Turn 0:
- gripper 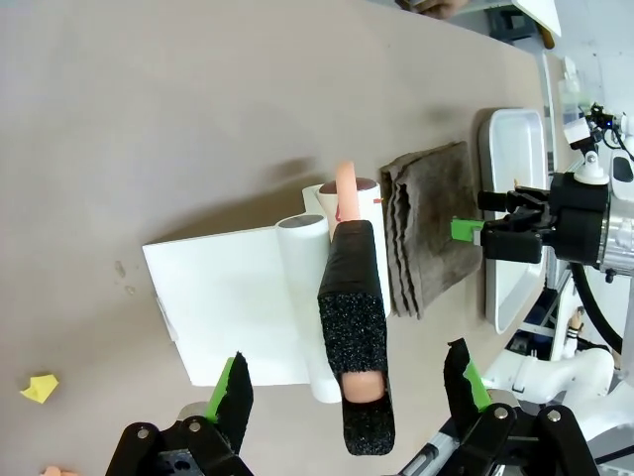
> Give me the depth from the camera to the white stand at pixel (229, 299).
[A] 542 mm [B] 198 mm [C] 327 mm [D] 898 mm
B
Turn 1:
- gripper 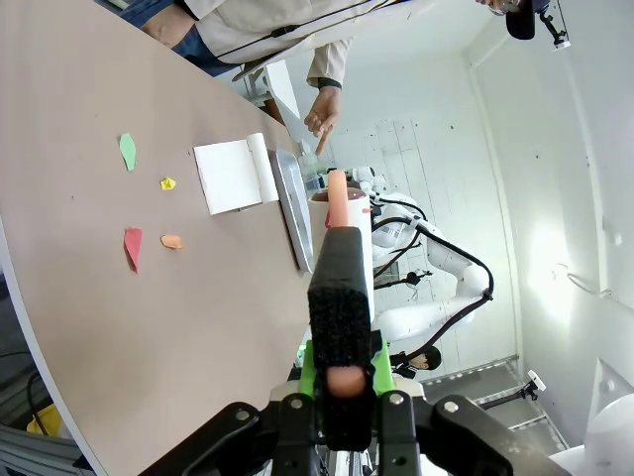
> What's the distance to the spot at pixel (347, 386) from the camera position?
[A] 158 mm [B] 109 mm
B
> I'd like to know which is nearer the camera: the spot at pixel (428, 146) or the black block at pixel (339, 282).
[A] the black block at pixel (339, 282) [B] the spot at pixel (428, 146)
A
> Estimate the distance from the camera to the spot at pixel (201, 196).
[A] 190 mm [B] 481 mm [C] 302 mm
B
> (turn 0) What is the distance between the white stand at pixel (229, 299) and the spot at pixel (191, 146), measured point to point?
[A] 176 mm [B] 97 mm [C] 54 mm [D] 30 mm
B
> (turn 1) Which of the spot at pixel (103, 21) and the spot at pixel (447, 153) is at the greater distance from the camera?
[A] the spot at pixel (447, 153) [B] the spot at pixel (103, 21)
A
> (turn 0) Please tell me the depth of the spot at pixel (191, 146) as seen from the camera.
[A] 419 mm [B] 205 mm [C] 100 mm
B
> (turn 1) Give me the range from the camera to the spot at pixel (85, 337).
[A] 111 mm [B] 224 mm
B
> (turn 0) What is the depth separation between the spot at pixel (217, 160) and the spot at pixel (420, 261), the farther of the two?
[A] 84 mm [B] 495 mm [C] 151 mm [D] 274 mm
C
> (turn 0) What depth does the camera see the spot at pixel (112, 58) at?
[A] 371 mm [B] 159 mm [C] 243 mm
B
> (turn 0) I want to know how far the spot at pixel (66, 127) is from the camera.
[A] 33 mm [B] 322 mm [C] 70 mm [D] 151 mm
D
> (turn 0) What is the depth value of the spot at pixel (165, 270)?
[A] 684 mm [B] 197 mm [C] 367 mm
B
